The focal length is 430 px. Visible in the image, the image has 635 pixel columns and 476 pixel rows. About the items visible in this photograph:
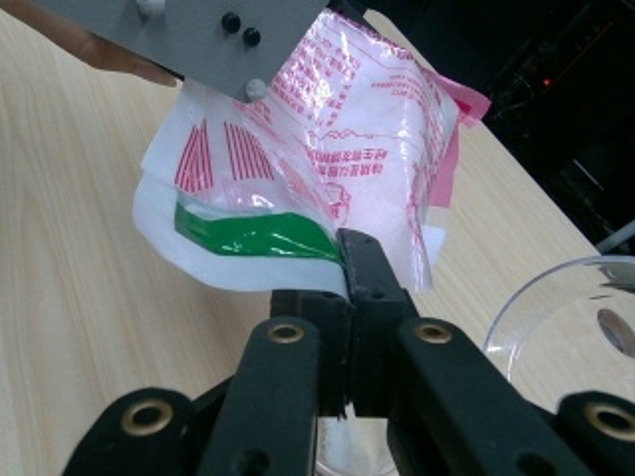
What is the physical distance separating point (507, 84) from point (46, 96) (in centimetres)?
184.8

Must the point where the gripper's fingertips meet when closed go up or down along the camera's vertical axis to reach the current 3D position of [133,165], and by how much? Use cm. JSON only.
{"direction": "up", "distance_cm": 5.7}

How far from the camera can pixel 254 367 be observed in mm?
64

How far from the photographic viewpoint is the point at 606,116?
1.545 metres

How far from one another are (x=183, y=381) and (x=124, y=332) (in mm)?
42

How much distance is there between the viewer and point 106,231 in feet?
0.848

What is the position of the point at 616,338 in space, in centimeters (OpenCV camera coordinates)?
(27.9, 9.4, 41.4)

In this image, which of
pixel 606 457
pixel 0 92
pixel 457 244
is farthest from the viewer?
pixel 457 244

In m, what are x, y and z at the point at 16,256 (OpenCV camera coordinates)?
(-0.165, 0.010, 0.227)

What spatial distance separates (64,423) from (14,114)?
21.1 cm

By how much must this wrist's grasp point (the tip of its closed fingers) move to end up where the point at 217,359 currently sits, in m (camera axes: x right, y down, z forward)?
(-0.060, 0.062, 0.128)

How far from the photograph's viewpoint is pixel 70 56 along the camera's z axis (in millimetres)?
335

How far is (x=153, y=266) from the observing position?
0.847 feet

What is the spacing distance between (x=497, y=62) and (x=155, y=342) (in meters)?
1.553

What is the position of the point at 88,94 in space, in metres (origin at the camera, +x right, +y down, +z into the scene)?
(-0.175, -0.110, 0.319)

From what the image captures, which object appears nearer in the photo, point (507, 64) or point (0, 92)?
point (0, 92)

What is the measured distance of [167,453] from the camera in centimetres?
5.1

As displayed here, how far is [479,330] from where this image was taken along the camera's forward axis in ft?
1.129

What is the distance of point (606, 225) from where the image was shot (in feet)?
5.755

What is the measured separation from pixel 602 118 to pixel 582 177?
1.394 ft

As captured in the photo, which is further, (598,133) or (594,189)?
(594,189)

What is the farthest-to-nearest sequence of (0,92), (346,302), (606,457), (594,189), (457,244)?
(594,189), (457,244), (0,92), (346,302), (606,457)

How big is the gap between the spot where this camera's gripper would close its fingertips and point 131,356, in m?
0.159

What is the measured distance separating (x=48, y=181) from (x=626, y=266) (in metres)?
0.297

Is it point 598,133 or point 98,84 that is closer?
point 98,84

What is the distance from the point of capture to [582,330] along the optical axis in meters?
0.401

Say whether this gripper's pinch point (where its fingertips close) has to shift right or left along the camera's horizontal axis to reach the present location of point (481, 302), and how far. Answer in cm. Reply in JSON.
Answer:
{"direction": "right", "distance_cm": 13.2}
